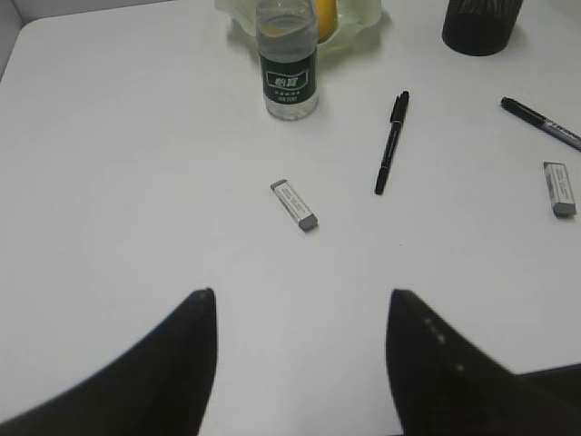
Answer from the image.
What's the actual width across the grey-ended white eraser at (556, 172) (m)?
=> 0.02 m
Say which is more distant from the camera: the pen at (398, 113) or the bottle at (287, 24).
[A] the bottle
[B] the pen
=> [B]
Camera distance of the grey-ended white eraser at (556, 172)?
[A] 0.93 m
[B] 0.41 m
[C] 0.62 m
[D] 0.28 m
=> [B]
